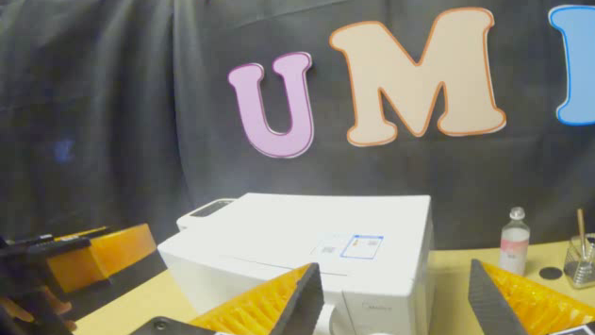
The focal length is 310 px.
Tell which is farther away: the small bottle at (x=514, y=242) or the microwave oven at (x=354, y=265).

small bottle

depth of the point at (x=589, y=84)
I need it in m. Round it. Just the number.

0.37

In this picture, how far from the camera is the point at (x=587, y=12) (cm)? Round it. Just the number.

31

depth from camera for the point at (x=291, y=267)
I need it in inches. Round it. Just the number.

15

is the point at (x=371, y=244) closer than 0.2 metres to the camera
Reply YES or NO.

NO

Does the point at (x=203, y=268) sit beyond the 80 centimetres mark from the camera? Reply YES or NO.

NO

